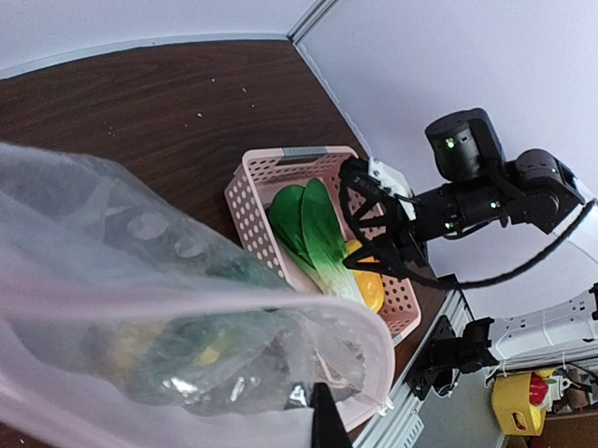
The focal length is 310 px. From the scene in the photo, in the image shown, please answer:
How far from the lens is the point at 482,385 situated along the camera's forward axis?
66.5 centimetres

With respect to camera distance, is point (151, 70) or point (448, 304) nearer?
point (151, 70)

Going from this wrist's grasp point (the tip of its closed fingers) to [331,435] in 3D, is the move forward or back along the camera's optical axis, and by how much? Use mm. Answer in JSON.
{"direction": "back", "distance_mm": 30}

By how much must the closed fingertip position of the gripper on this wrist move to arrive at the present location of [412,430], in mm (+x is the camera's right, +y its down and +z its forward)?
(192, 307, 382)

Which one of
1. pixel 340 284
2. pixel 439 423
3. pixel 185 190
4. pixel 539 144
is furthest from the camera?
pixel 439 423

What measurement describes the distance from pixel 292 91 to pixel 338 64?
0.548ft

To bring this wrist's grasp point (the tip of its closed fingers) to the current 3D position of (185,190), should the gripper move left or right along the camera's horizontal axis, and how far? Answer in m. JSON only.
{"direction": "left", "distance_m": 0.157}

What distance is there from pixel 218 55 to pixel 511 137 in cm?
57.0

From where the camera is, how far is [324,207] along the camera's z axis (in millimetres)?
425

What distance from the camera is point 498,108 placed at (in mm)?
490

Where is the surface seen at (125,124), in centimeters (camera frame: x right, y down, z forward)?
(-24.0, -14.5, 35.3)

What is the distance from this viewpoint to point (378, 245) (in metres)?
0.34

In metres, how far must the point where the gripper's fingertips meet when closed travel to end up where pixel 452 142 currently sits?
0.27

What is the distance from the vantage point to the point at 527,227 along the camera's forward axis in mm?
546

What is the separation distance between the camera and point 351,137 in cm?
63.9

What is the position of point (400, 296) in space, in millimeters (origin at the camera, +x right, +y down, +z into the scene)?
(146, 97, 467)

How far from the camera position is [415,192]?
26.62 inches

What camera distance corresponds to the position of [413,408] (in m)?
0.49

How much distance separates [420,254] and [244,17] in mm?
553

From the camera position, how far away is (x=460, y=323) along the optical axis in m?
0.68

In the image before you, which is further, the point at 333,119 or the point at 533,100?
the point at 333,119

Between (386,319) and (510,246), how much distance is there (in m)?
0.35

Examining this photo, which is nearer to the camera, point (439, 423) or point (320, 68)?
point (439, 423)

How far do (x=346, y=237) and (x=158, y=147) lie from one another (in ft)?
1.05

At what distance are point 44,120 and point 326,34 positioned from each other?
607 millimetres

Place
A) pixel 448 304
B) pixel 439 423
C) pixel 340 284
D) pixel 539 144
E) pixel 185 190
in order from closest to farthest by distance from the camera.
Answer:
pixel 185 190, pixel 340 284, pixel 539 144, pixel 439 423, pixel 448 304

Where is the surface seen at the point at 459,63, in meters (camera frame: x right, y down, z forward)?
(0.295, -0.330, 0.498)
